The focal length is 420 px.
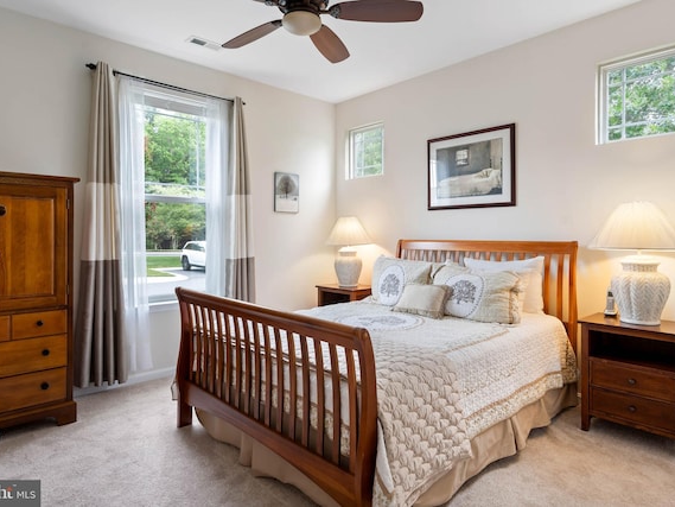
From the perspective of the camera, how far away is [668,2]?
9.03ft

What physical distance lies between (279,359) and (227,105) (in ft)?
9.81

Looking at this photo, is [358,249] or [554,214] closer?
[554,214]

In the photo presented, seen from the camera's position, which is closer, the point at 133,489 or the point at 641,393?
the point at 133,489

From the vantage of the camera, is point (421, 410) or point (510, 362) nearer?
point (421, 410)

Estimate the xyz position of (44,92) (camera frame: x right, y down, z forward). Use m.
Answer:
(-2.20, -1.21, 3.16)

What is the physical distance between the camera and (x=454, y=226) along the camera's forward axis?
12.9 ft

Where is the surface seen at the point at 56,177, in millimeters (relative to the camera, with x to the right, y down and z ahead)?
(-1837, -496, 2752)

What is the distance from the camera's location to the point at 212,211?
159 inches

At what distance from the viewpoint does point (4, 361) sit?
2.61 m

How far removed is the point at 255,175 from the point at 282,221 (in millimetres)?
580

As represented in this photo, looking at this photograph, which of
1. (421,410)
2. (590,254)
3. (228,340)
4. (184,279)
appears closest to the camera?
(421,410)

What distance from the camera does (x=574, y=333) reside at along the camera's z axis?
10.00ft

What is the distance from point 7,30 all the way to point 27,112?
0.57 meters

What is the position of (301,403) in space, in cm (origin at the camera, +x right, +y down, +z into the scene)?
(-16, 68, 191)

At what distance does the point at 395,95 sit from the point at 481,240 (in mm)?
1831

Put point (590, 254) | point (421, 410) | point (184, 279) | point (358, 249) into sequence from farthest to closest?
1. point (358, 249)
2. point (184, 279)
3. point (590, 254)
4. point (421, 410)

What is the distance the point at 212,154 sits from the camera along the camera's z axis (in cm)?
404

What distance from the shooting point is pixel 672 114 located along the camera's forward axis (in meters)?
2.81

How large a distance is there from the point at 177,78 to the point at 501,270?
128 inches

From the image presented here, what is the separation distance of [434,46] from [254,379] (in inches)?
118

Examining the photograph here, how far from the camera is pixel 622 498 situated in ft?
6.57

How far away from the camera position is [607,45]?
9.88 ft
